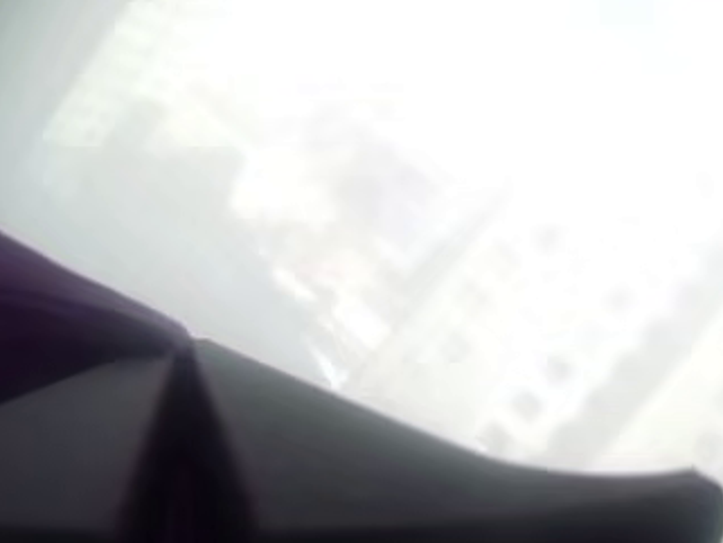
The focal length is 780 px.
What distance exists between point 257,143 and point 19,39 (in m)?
0.351

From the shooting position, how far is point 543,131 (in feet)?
2.506

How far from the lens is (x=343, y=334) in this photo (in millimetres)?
824

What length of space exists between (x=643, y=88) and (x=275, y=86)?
15.43 inches

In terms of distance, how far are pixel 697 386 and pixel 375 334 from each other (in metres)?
0.349

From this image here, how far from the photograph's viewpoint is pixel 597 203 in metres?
0.758

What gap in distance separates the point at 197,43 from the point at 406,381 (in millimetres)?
438

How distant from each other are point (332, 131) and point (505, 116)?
184mm

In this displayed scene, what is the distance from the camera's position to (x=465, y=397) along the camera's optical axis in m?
0.802

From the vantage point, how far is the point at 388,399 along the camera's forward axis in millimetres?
821

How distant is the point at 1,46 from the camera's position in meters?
0.878

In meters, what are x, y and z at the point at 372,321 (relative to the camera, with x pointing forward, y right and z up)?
(0.817, 0.013, -0.052)

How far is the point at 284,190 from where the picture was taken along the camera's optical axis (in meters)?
0.824

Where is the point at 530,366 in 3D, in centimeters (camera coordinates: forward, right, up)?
(78.6, 17.6, -9.9)

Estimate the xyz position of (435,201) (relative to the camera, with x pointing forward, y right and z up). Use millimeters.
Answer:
(793, 77, 70)

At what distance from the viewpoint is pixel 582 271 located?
0.767 metres

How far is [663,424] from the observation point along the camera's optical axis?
759 mm

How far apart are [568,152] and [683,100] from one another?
5.30 inches
